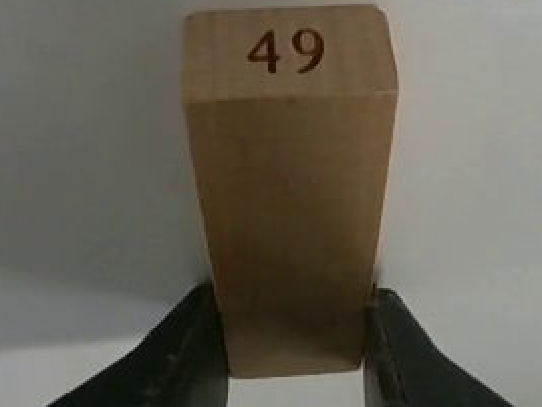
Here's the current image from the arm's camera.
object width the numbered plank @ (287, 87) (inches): 0.9
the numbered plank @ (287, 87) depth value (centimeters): 8.7
